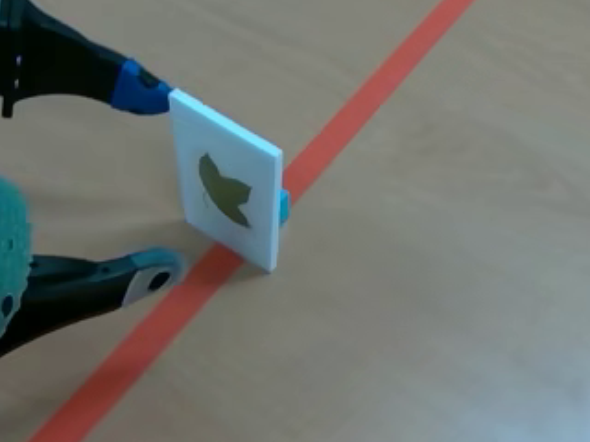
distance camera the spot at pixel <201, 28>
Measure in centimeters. 51.9 cm.
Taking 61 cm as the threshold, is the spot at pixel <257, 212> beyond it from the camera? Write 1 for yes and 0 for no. 0
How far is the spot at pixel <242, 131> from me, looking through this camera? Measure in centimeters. The depth is 33.1 cm.
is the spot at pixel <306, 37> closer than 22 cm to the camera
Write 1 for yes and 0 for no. 0
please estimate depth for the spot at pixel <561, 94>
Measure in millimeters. 470 mm, roughly.
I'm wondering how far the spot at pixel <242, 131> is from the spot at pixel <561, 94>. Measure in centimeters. They're about 25.0 cm apart.
